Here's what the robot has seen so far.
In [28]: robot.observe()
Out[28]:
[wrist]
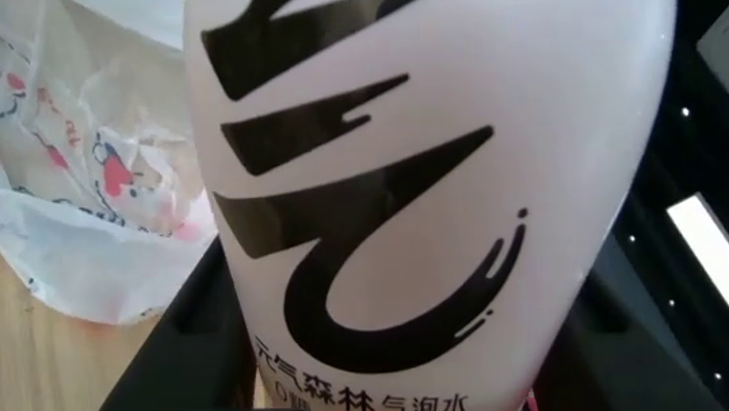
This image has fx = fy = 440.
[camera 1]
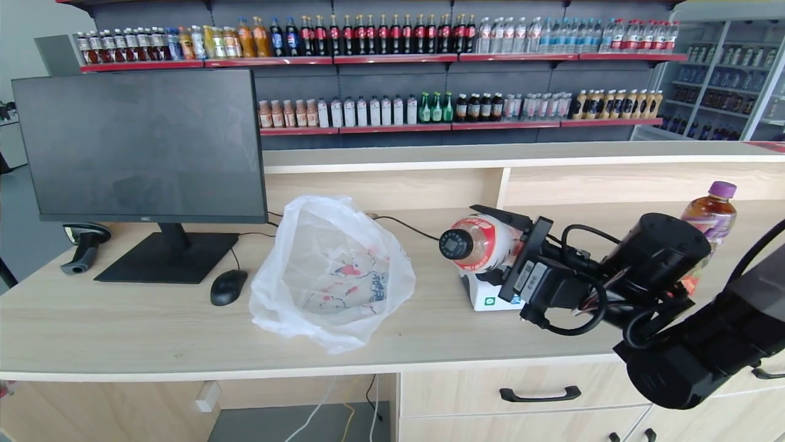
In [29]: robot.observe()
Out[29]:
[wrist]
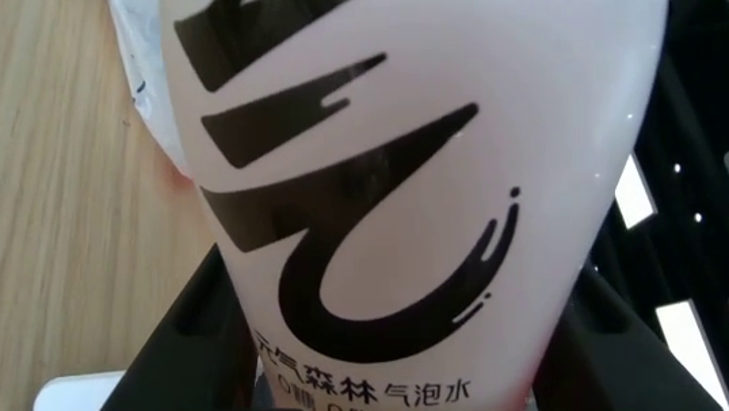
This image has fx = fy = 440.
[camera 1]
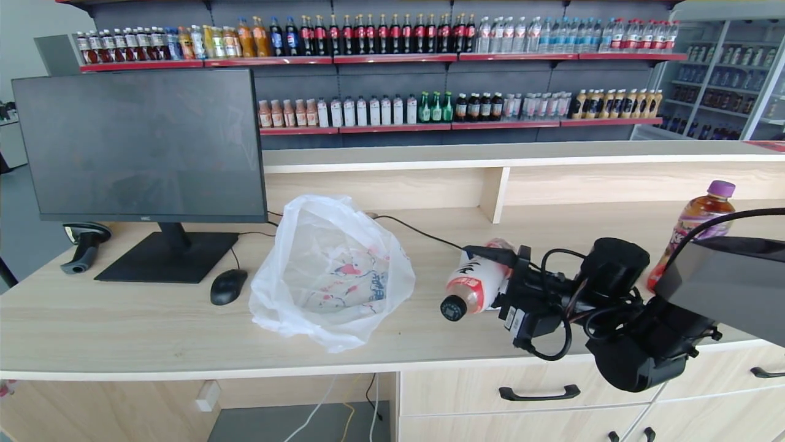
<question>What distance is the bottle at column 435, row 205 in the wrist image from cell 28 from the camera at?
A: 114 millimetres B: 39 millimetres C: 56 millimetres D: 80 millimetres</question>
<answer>C: 56 millimetres</answer>
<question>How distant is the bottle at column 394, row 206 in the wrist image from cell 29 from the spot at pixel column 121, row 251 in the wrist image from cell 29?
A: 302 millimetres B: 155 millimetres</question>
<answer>B: 155 millimetres</answer>
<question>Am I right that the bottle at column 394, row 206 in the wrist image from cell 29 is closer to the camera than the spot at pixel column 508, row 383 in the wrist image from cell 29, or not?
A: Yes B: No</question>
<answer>A: Yes</answer>
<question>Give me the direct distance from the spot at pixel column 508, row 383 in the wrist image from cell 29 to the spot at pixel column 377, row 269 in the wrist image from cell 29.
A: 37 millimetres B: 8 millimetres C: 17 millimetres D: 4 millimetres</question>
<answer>A: 37 millimetres</answer>
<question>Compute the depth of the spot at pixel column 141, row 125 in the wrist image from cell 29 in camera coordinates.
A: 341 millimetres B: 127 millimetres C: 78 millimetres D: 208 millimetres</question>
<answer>D: 208 millimetres</answer>
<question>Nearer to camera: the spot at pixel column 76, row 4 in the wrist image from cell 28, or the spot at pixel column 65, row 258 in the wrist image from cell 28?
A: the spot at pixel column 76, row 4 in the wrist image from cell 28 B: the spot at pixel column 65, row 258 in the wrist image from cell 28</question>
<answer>B: the spot at pixel column 65, row 258 in the wrist image from cell 28</answer>
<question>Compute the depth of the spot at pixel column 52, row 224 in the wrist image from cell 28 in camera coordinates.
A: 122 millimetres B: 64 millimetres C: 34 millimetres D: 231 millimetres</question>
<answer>D: 231 millimetres</answer>
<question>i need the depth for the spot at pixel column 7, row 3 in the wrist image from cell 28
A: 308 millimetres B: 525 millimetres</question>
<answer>A: 308 millimetres</answer>
